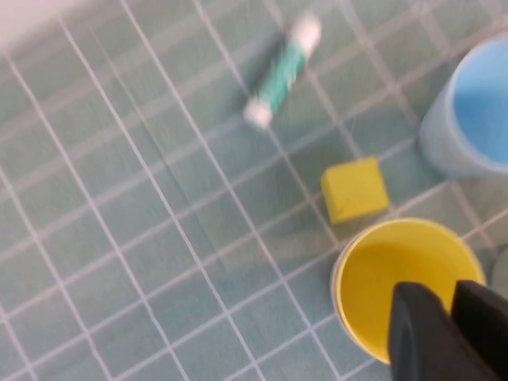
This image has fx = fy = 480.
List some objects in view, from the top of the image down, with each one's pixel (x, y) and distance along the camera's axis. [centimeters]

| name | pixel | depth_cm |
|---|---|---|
| green and white marker | [304, 36] | 35.1 |
| light blue cup | [464, 132] | 36.3 |
| yellow block | [355, 189] | 32.4 |
| yellow cup | [365, 275] | 34.6 |

